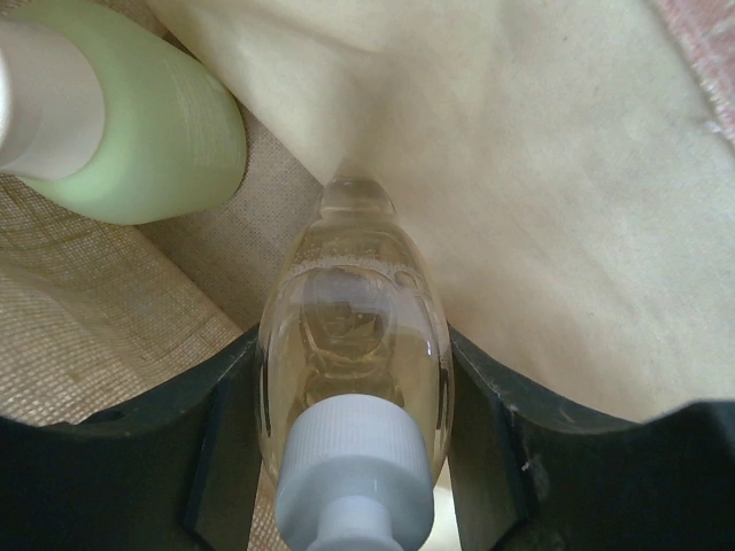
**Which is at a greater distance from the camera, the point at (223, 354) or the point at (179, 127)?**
The point at (179, 127).

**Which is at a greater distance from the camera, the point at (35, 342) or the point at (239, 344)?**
The point at (35, 342).

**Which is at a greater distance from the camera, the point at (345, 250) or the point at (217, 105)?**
The point at (217, 105).

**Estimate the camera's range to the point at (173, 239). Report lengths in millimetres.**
292 mm.

